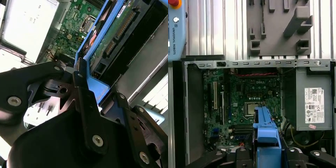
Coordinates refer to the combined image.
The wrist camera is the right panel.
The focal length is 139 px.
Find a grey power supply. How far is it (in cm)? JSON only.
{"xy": [312, 101], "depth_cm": 30.1}
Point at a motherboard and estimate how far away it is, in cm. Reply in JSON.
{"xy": [249, 101], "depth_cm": 43.9}
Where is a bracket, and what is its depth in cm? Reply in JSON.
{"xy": [265, 129], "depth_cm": 14.1}
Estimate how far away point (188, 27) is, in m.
0.450
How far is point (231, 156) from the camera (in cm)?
11.0
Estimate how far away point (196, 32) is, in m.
0.450
